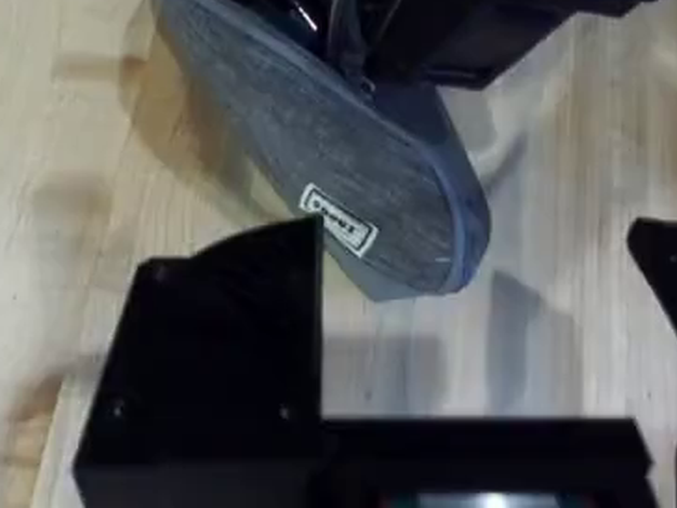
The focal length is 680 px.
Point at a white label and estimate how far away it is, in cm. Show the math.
Location: (354, 231)
Endpoints: (301, 197), (370, 244)
Size in the image = sqrt((370 - 301)^2 + (244 - 197)^2) = 83 px
Actual size ≈ 3.8 cm
Depth = focal length * actual size / size in the image = 680 * 3.8 / 83 = 31.1 cm
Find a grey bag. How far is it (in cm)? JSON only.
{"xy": [354, 146], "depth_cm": 27.7}
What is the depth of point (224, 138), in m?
0.349
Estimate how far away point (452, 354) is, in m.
0.325
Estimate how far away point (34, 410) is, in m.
0.301
